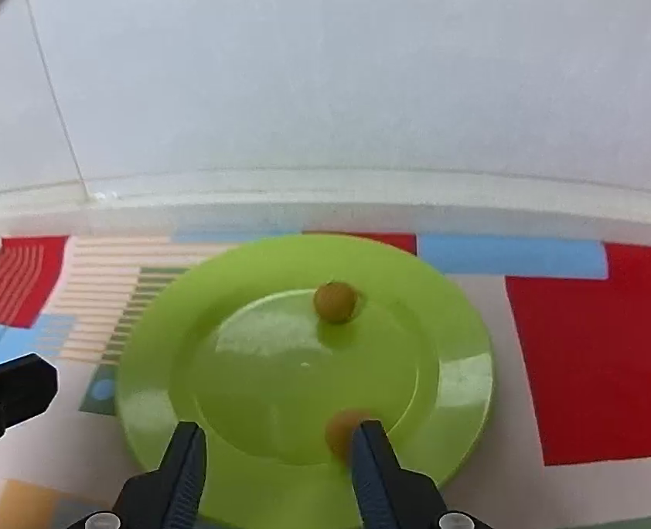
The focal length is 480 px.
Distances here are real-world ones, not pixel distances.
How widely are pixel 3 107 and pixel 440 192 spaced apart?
1.180 feet

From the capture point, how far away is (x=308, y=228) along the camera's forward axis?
361 millimetres

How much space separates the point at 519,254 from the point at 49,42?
15.18 inches

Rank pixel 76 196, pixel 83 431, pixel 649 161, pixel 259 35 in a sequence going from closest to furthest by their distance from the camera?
1. pixel 83 431
2. pixel 259 35
3. pixel 649 161
4. pixel 76 196

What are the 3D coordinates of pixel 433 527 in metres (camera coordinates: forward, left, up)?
(0.067, -0.018, -0.042)

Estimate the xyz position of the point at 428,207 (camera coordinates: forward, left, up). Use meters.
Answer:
(0.343, -0.076, 0.042)

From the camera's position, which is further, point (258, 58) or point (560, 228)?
point (560, 228)

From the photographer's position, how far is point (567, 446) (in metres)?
0.23

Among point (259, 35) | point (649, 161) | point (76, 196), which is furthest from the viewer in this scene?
point (76, 196)

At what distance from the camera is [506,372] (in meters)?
0.27

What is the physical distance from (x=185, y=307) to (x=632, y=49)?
1.186 ft

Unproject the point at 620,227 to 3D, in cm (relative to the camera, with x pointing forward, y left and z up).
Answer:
(33.2, -23.9, 3.4)

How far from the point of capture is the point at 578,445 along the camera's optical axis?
0.752ft

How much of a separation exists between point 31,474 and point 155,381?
0.10m

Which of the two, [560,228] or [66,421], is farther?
[560,228]

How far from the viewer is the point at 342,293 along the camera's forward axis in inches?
11.78

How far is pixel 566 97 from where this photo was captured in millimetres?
291

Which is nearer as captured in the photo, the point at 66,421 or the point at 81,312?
the point at 66,421

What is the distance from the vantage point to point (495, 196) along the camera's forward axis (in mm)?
339

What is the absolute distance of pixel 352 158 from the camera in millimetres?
341

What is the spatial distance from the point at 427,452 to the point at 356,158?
0.21 metres

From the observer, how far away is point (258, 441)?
0.781ft
